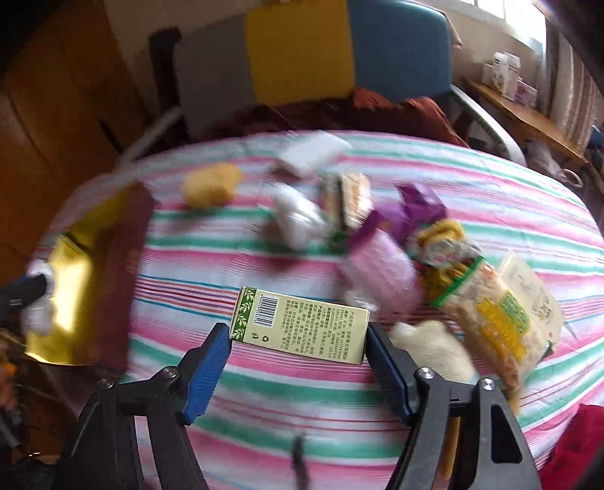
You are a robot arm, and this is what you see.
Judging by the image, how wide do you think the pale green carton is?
2.9 centimeters

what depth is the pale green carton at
11.1 centimeters

